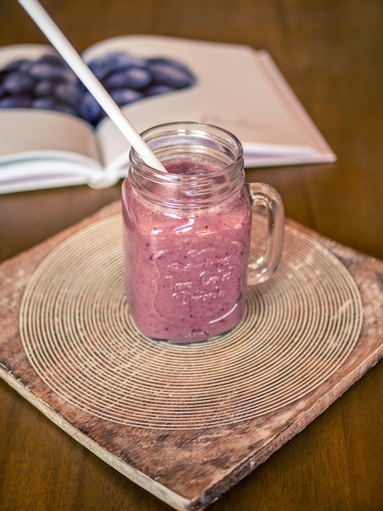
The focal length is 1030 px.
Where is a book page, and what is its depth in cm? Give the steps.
Position in the image: (219, 101)
Edge pixels: (85, 57), (334, 155)
Apparent size = sqrt((334 - 85)^2 + (155 - 57)^2) = 268 px
True size: about 23.2 cm
Distance from the camera = focal length * true size / apparent size = 1030 * 23.2 / 268 = 89.2 cm
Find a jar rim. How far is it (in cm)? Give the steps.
Position in the image: (187, 149)
Edge pixels: (130, 166), (242, 161)
Apparent size = sqrt((242 - 130)^2 + (166 - 161)^2) = 112 px
True size: about 6.9 cm
Distance from the camera = focal length * true size / apparent size = 1030 * 6.9 / 112 = 63.5 cm
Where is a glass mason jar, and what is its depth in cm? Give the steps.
Position in the image: (192, 233)
Edge pixels: (187, 341), (199, 124)
Apparent size = sqrt((199 - 187)^2 + (341 - 124)^2) = 217 px
True size: about 13.3 cm
Distance from the camera = focal length * true size / apparent size = 1030 * 13.3 / 217 = 63.1 cm
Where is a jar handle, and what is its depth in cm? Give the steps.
Position in the image: (272, 233)
Edge pixels: (266, 279), (268, 184)
Apparent size = sqrt((268 - 266)^2 + (279 - 184)^2) = 95 px
True size: about 6.1 cm
Distance from the camera = focal length * true size / apparent size = 1030 * 6.1 / 95 = 66.1 cm
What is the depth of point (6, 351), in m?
0.636
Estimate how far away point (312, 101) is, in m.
0.947
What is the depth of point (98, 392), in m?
0.613
